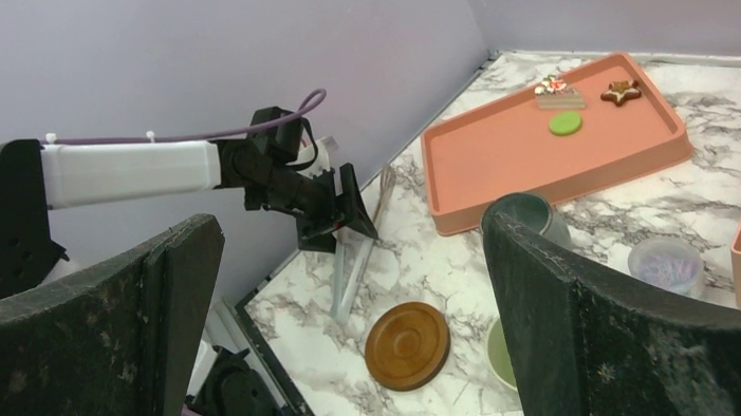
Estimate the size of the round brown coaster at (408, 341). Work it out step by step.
Actual size ≈ 10.6 cm
Opposite edges: (382, 384), (433, 308)
Size in pixels = √((433 − 382)² + (384 − 308)²) = 92 px
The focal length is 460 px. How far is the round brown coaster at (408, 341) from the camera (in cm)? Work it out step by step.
Depth = focal length × actual size / size in pixels = 460 × 10.6 / 92 = 53.0 cm
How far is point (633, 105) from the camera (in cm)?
63.4
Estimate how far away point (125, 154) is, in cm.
41.3
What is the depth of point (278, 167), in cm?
59.2
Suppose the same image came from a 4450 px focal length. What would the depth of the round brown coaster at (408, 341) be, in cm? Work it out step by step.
Depth = focal length × actual size / size in pixels = 4450 × 10.6 / 92 = 512.7 cm
